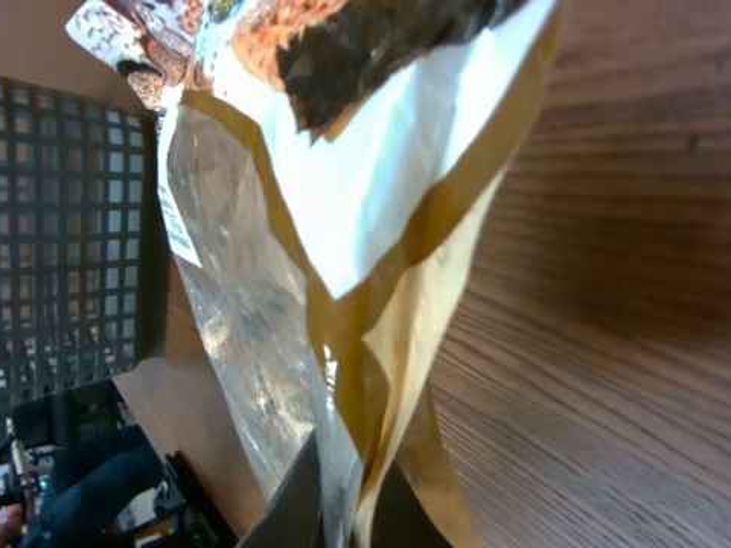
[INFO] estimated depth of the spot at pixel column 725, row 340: 20 cm
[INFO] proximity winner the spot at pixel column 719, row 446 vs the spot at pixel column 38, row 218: the spot at pixel column 719, row 446
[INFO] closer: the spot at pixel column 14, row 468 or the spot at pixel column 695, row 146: the spot at pixel column 695, row 146
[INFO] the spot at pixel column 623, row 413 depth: 23 cm
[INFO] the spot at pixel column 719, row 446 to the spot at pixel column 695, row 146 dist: 12 cm
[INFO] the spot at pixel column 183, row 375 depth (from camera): 63 cm
